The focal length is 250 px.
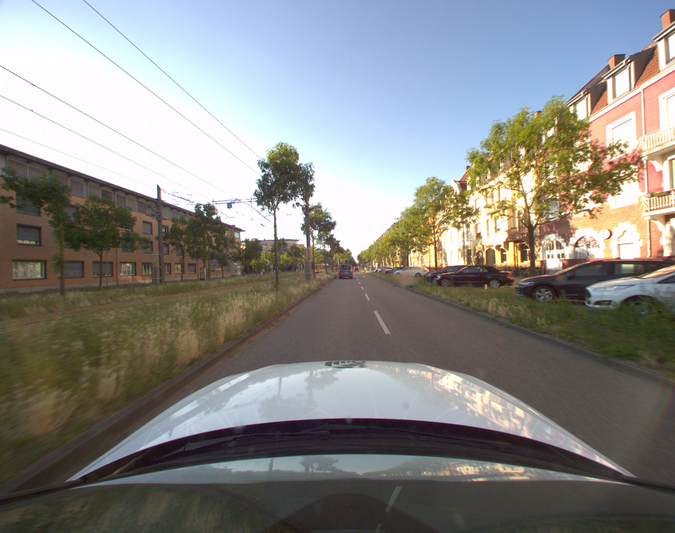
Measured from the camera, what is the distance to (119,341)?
361cm

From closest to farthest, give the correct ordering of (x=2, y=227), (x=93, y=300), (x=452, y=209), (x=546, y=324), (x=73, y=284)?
(x=546, y=324) → (x=93, y=300) → (x=452, y=209) → (x=2, y=227) → (x=73, y=284)

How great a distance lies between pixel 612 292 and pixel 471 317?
3.16m

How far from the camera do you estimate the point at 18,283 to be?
82.3 ft

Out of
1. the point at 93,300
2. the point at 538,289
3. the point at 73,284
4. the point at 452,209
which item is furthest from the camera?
the point at 73,284

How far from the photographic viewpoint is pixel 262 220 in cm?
2213

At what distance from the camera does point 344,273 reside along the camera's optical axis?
107ft

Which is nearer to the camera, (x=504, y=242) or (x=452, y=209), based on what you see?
(x=452, y=209)

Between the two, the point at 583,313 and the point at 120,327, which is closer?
the point at 120,327

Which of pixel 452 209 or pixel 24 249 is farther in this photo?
pixel 24 249

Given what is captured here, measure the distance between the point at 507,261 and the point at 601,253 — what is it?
10285 millimetres

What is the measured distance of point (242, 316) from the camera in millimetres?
6130

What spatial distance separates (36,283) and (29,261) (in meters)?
2.37

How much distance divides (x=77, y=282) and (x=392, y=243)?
40.0 meters

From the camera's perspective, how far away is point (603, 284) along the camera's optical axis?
21.0 feet

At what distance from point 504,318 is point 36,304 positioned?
1672cm

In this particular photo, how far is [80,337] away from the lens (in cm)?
369

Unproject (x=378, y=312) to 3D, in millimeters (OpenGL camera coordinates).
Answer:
(1204, -1561, -8383)

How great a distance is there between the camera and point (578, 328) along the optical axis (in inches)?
177

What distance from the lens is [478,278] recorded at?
14749 mm

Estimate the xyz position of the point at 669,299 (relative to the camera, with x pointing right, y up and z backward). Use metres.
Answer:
(6.19, -0.64, -4.77)

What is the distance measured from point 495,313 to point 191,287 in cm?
1996

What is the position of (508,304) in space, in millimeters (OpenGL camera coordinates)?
(4632, -1080, -7016)
